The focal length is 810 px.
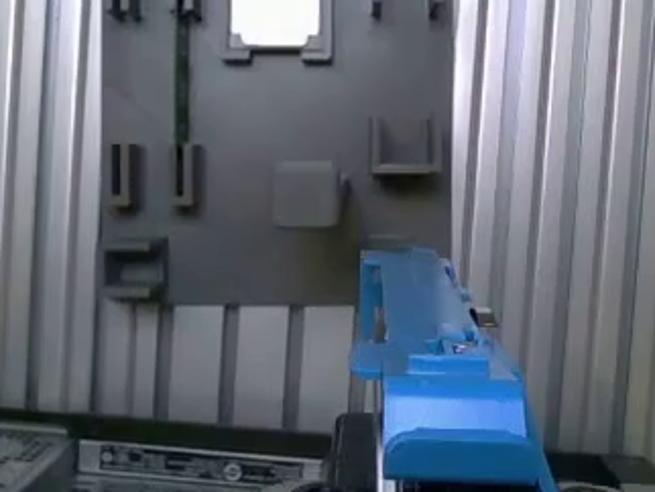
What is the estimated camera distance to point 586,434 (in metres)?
0.479

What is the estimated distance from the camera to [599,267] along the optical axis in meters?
0.473

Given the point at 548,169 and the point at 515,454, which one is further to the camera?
the point at 548,169

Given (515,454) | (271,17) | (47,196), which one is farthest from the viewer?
(47,196)

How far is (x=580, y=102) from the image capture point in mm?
470

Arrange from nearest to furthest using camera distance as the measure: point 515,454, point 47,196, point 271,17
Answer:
point 515,454
point 271,17
point 47,196

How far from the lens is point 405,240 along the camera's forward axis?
1.525 feet

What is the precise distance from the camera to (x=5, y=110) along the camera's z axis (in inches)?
19.01

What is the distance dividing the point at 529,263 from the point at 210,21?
235 mm

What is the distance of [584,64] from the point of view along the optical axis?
468 mm

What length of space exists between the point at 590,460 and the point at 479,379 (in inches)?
15.15

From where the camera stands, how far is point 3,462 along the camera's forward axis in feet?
1.422

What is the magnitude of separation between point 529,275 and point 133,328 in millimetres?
238

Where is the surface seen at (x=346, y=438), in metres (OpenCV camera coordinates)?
(0.003, 0.032, 0.137)

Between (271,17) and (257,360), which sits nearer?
(271,17)

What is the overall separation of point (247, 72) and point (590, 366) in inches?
10.53

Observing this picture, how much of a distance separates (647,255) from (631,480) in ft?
0.425

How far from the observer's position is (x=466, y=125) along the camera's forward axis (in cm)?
47.2

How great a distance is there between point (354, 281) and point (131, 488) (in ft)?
0.559

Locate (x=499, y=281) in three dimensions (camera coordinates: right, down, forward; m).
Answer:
(0.102, 0.021, 0.476)

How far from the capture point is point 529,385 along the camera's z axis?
0.478m

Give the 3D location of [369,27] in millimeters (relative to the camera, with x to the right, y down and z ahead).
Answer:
(25, -128, 464)

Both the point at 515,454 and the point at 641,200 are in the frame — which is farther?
the point at 641,200
